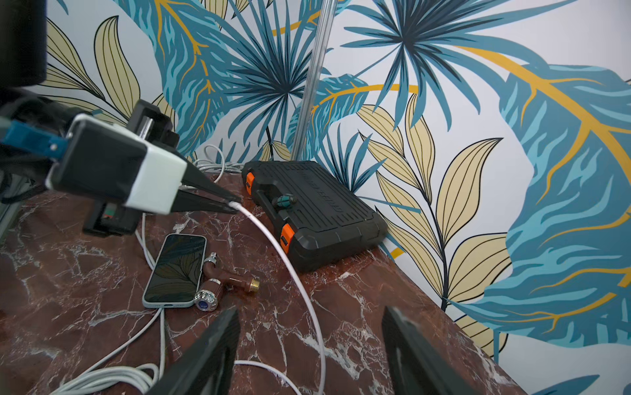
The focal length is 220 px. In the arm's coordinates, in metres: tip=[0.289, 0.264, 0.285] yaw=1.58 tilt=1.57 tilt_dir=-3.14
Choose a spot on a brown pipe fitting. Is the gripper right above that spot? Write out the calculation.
Brown pipe fitting: pixel (226, 282)
Spot straight below the gripper: below the image
Error right in the image ≈ -0.083 m
Error up in the image ≈ 0.220 m
Image right, in the arm's axes = (cos(yaw), sin(yaw)) = (cos(1.58), sin(1.58)) = (-0.009, 1.000)
Image up, in the arm's axes = (-sin(yaw), cos(yaw)) = (-1.000, -0.009)
Move = error right × image right + error up × image up = -0.083 × (-0.009, 1.000) + 0.220 × (-1.000, -0.009) = (-0.219, -0.085) m
Goal = tip + move = (0.289, 0.264) + (-0.219, -0.085) = (0.070, 0.179) m
Length of the move = √((-0.219)² + (-0.085)²) = 0.235 m
Lined up (within 0.02 m)? 0.235 ≥ 0.02, so no
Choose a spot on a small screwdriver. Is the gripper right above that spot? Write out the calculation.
Small screwdriver: pixel (285, 200)
Spot straight below the gripper: below the image
Error right in the image ≈ -0.015 m
Error up in the image ≈ 0.378 m
Image right, in the arm's axes = (cos(yaw), sin(yaw)) = (cos(1.58), sin(1.58)) = (-0.009, 1.000)
Image up, in the arm's axes = (-sin(yaw), cos(yaw)) = (-1.000, -0.009)
Move = error right × image right + error up × image up = -0.015 × (-0.009, 1.000) + 0.378 × (-1.000, -0.009) = (-0.378, -0.018) m
Goal = tip + move = (0.289, 0.264) + (-0.378, -0.018) = (-0.089, 0.246) m
Length of the move = √((-0.378)² + (-0.018)²) = 0.378 m
Lined up (within 0.02 m)? 0.378 ≥ 0.02, so no
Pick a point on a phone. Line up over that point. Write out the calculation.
Phone: pixel (176, 270)
Spot straight below the gripper: below the image
Error right in the image ≈ -0.170 m
Error up in the image ≈ 0.224 m
Image right, in the arm's axes = (cos(yaw), sin(yaw)) = (cos(1.58), sin(1.58)) = (-0.009, 1.000)
Image up, in the arm's axes = (-sin(yaw), cos(yaw)) = (-1.000, -0.009)
Move = error right × image right + error up × image up = -0.170 × (-0.009, 1.000) + 0.224 × (-1.000, -0.009) = (-0.222, -0.172) m
Goal = tip + move = (0.289, 0.264) + (-0.222, -0.172) = (0.067, 0.092) m
Length of the move = √((-0.222)² + (-0.172)²) = 0.281 m
Lined up already (within 0.02 m)? 0.281 ≥ 0.02, so no
